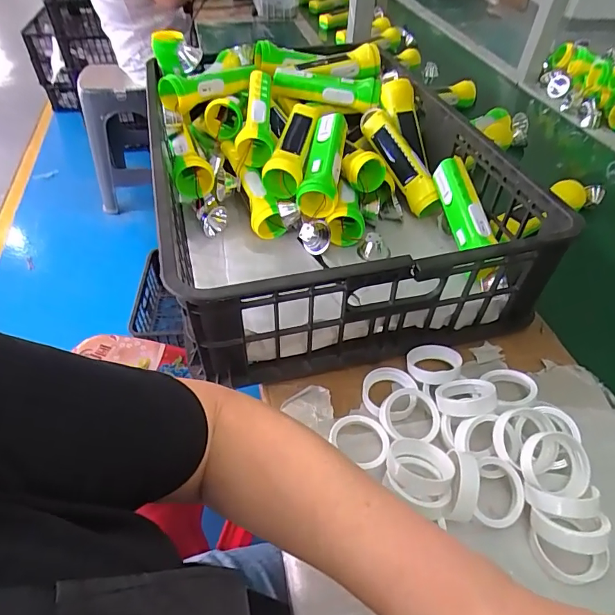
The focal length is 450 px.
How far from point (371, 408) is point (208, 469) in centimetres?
18.6

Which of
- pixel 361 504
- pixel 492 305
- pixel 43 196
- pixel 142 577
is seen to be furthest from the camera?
pixel 43 196

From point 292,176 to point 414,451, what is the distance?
320mm

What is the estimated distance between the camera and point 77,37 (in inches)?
39.38

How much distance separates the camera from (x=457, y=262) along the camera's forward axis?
0.38 metres

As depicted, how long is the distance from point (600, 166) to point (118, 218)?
1341 millimetres

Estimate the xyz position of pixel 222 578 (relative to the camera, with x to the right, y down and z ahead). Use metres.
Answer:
(-0.042, 0.134, 0.222)

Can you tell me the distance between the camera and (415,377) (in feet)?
1.42

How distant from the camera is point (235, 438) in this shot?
279 mm

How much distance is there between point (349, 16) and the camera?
33.23 inches

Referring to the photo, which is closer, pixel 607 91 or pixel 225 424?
pixel 225 424

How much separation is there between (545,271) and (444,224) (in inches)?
6.55

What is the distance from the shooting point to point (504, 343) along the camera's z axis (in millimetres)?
475

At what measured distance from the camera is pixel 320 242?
0.54m

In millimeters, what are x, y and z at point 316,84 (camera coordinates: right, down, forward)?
(11, -273, 547)

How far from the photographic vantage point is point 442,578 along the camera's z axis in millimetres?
204

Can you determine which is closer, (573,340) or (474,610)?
(474,610)

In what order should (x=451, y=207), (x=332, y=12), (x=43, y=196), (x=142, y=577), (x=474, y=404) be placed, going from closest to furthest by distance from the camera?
(x=142, y=577)
(x=474, y=404)
(x=451, y=207)
(x=332, y=12)
(x=43, y=196)

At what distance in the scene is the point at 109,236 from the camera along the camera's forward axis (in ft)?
5.08

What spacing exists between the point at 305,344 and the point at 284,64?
0.35 m

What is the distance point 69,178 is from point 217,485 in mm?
1434

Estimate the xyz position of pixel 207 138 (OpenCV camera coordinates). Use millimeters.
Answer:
(-135, -228, 606)

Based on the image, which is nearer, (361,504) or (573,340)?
(361,504)
